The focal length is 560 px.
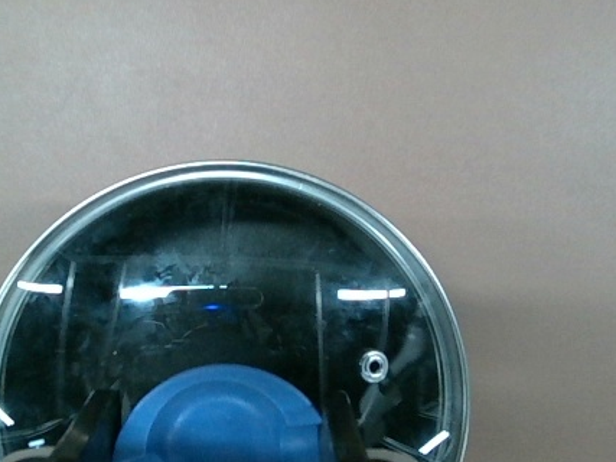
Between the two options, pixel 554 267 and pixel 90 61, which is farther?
pixel 554 267

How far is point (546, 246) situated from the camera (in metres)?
0.290

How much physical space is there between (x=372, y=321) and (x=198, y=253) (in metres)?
0.063

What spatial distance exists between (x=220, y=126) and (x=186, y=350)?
0.407 ft

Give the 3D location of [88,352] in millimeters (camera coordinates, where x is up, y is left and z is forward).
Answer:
(-40, 73, 181)

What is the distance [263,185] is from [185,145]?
0.319 ft

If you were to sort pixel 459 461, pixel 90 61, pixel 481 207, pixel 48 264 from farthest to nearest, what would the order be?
pixel 481 207, pixel 90 61, pixel 459 461, pixel 48 264

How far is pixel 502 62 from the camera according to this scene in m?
0.280

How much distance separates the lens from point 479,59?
0.915 ft

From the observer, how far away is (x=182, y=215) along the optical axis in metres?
0.183

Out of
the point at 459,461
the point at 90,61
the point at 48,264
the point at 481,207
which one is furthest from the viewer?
the point at 481,207

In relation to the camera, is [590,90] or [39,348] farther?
[590,90]

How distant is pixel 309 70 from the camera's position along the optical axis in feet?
0.885

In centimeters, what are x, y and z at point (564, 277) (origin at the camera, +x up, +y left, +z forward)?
(-2.3, -12.7, 29.3)

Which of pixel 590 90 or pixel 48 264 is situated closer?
pixel 48 264

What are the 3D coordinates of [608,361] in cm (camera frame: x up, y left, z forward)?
(-6.5, -15.0, 29.9)

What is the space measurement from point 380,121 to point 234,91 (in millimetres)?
72

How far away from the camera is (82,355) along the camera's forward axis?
0.181m

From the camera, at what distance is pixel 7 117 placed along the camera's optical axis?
0.835 feet

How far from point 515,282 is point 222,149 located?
0.160 metres

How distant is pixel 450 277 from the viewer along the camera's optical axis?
11.24 inches

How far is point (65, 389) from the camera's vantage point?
18.0cm

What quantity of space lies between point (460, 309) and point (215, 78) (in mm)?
166
